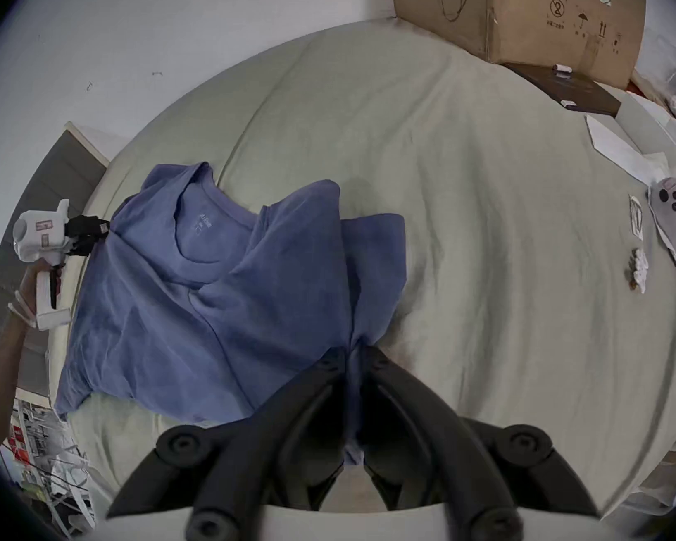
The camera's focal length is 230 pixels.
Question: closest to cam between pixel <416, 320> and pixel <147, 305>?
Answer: Pixel <416, 320>

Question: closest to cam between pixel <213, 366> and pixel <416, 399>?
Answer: Pixel <416, 399>

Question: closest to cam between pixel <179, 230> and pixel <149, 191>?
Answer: Pixel <179, 230>

